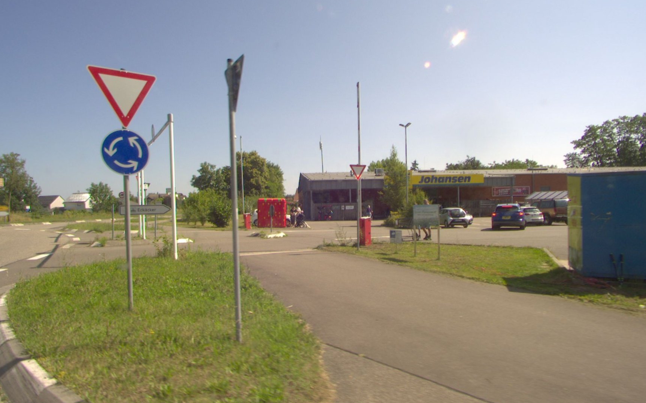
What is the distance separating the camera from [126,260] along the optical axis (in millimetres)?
9144

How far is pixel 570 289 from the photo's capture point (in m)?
7.09

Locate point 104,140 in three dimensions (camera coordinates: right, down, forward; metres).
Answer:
(-2.83, -0.76, 4.68)

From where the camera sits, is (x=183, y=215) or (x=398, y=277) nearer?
(x=398, y=277)

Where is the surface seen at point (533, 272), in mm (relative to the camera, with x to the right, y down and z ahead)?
(4992, 1638, 8902)

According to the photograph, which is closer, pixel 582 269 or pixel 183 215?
pixel 582 269

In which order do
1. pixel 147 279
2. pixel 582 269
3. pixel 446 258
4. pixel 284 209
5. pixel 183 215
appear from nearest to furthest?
1. pixel 147 279
2. pixel 582 269
3. pixel 446 258
4. pixel 284 209
5. pixel 183 215

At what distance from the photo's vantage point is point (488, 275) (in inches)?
340

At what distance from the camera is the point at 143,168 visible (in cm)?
496

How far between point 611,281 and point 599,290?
2.70 feet

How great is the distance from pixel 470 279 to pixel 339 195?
4020 cm

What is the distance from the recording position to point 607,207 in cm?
743

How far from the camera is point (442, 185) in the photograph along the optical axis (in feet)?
142

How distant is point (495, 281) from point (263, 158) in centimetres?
6443

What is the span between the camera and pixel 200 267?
876 centimetres

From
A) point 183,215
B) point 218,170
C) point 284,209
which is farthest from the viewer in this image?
point 218,170

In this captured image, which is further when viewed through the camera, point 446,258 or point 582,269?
point 446,258

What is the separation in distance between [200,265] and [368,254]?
5320mm

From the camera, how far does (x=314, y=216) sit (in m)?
42.1

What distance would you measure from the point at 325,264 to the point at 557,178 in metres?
52.0

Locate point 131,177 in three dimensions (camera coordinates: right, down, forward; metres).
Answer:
(-2.76, -0.34, 5.20)

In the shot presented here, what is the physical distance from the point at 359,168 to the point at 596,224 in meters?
6.86

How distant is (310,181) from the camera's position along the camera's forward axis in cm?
4193
